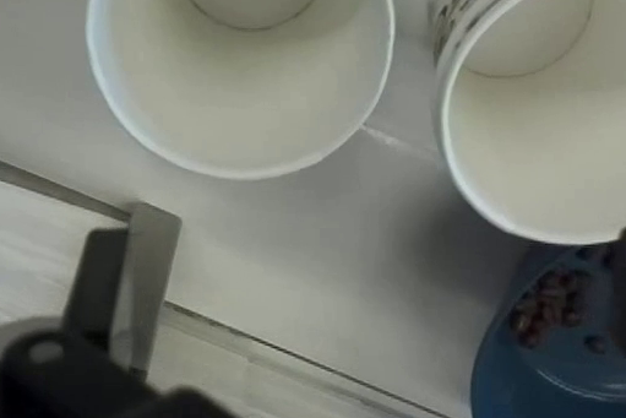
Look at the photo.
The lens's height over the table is 0.36 m.
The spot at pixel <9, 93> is 0.00 m above the table.
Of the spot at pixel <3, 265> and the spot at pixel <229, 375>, the spot at pixel <3, 265> is higher.
